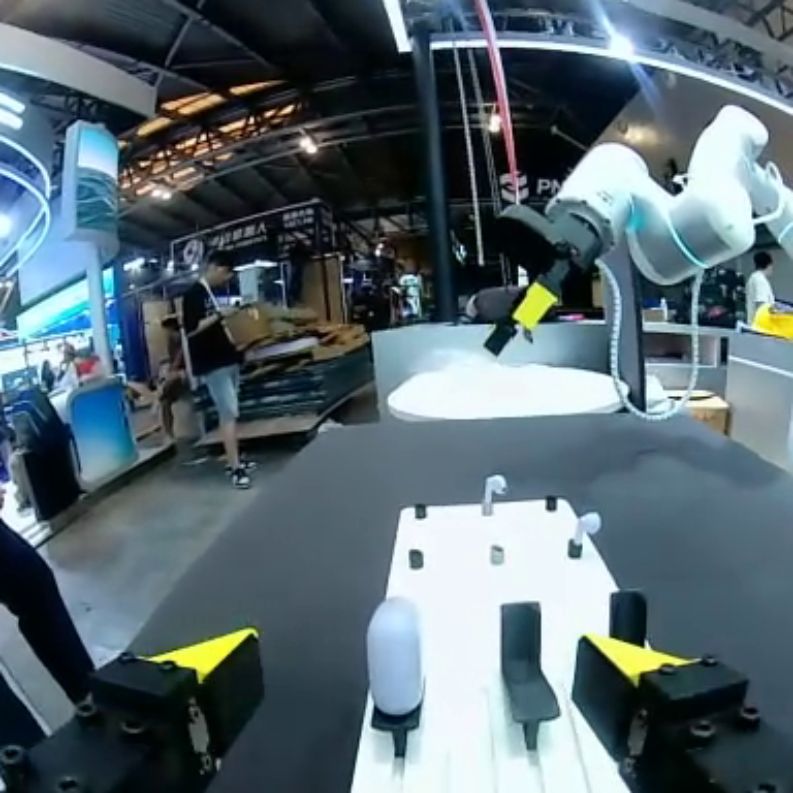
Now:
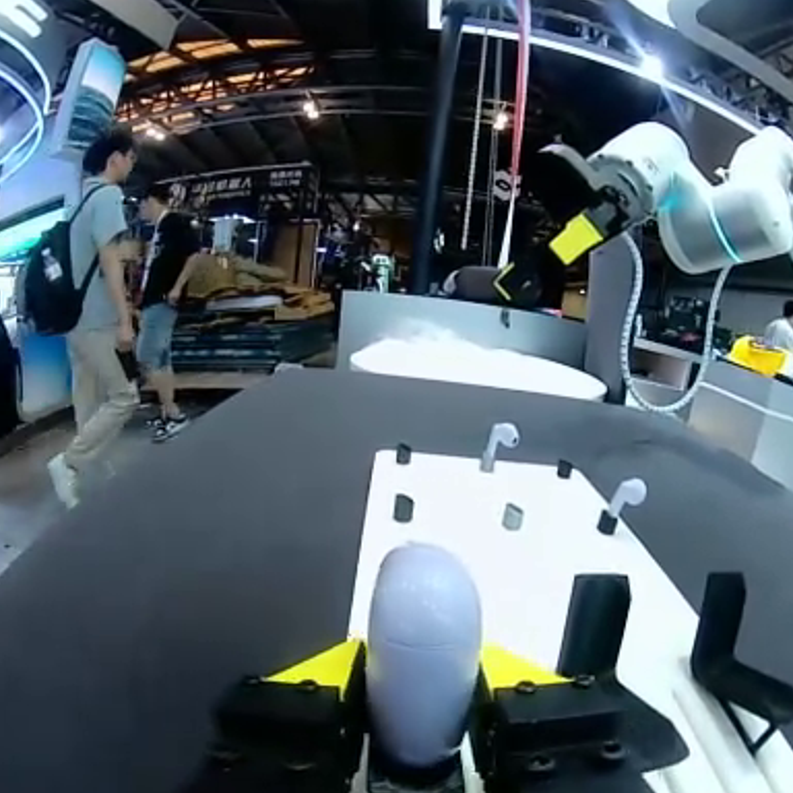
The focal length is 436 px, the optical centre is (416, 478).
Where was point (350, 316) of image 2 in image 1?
[381, 357]
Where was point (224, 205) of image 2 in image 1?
[244, 253]
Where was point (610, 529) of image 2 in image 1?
[577, 554]
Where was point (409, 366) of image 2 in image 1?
[439, 405]
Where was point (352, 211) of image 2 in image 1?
[370, 237]
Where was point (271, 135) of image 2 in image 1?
[275, 176]
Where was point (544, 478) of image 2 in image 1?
[534, 512]
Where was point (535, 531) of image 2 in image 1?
[516, 563]
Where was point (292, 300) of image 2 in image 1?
[327, 339]
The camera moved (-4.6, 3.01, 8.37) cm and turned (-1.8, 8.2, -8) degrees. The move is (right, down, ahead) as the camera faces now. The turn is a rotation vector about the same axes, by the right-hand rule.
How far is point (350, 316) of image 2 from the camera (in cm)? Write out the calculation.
Match in image 1: (381, 357)
Lens distortion: too large to triangulate
Estimated depth: about 137.4 cm
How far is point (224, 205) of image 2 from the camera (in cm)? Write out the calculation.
Match in image 1: (244, 253)
Lens distortion: too large to triangulate
Estimated depth: about 431.0 cm
